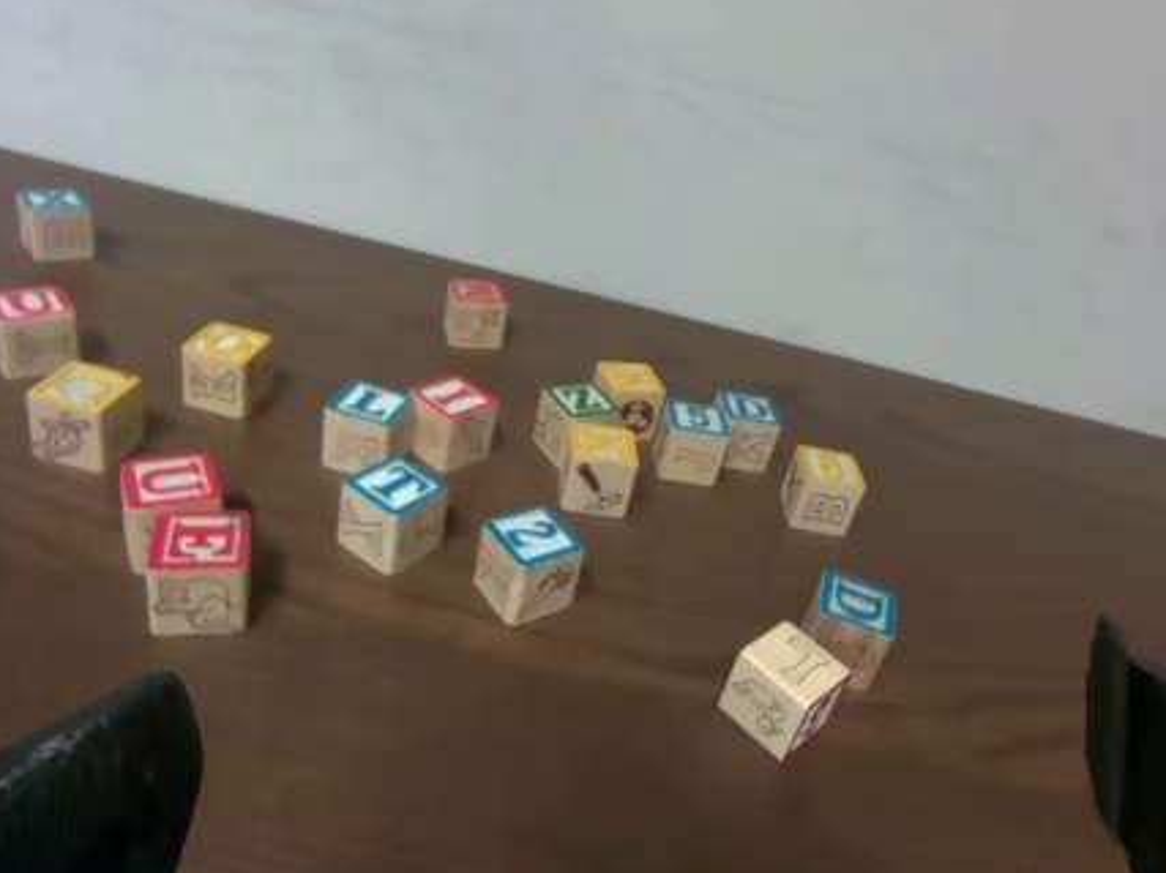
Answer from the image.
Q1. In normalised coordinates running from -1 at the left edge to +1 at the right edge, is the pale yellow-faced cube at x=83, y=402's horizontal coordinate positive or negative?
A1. negative

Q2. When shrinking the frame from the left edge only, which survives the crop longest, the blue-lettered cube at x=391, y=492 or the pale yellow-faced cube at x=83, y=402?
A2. the blue-lettered cube

